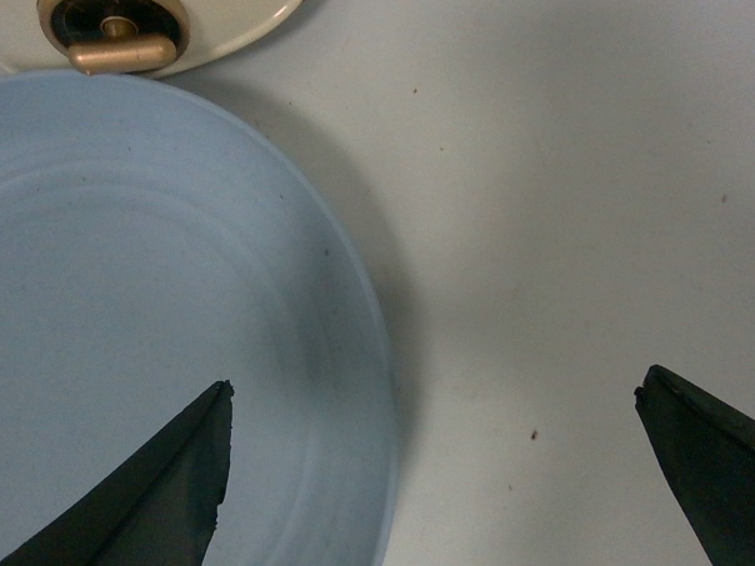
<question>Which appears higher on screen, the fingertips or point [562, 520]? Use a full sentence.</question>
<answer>The fingertips are higher in the picture.</answer>
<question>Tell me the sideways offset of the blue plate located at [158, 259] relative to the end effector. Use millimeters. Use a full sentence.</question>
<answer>Lining my fingers up with the blue plate located at [158, 259] takes a sideways move of 84mm to the left.</answer>
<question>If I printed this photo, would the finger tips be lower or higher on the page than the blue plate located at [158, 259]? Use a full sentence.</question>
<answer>The finger tips are lower in the photo.</answer>
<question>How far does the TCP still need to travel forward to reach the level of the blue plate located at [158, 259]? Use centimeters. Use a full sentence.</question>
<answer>The forward offset of the blue plate located at [158, 259] from the gripper's fingertips along the gripper's pointing direction is 7.6cm.</answer>
